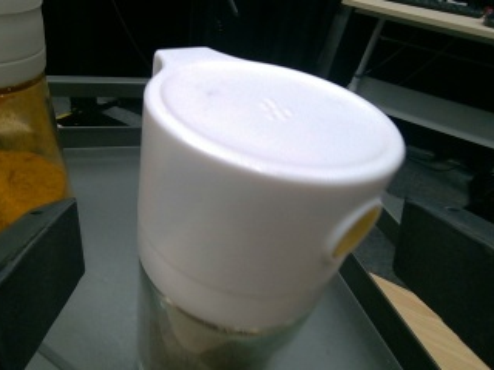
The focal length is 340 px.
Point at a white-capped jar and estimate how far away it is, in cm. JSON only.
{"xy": [258, 208], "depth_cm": 6.6}
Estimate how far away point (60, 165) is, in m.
0.173
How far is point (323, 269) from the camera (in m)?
0.078
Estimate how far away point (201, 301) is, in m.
0.085
